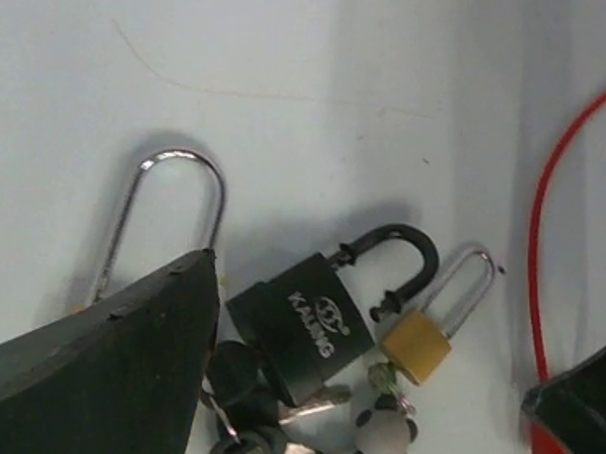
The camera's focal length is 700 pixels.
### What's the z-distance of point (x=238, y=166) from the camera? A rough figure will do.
35 cm.

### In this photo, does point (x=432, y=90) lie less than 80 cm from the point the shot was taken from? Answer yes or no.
Yes.

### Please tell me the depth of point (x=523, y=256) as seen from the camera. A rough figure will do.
38 cm.

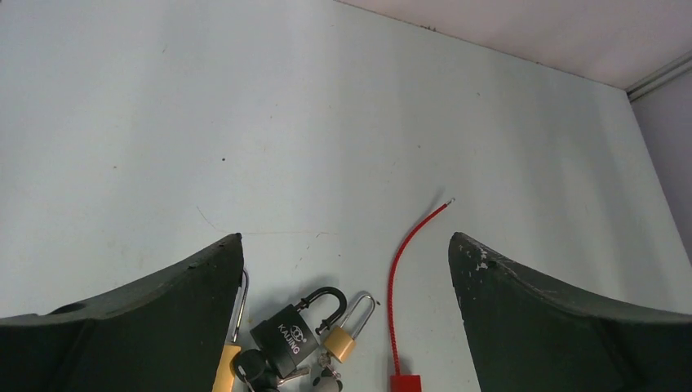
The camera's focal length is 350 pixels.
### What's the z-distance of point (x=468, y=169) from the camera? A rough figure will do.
55 cm.

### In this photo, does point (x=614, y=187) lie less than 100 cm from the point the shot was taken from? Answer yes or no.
Yes.

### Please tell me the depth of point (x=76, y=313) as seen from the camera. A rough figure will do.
7 cm.

